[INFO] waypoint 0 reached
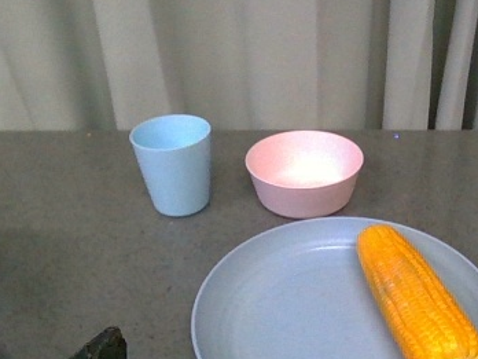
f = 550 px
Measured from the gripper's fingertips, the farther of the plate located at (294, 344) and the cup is the cup.
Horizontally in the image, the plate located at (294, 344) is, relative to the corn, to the left.
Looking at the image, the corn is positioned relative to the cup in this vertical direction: down.
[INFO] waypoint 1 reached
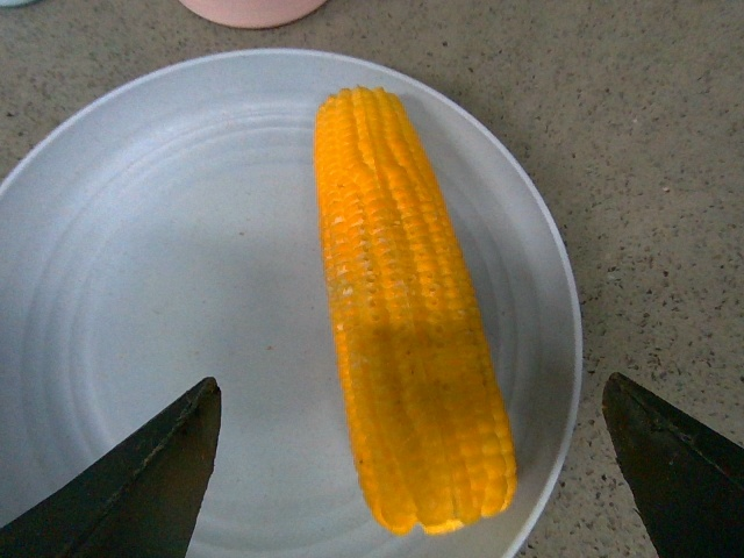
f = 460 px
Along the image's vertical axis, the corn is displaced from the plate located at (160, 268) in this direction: down.
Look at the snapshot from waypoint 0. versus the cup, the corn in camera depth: closer
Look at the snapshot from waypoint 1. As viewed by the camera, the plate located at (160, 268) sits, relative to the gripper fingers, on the left.
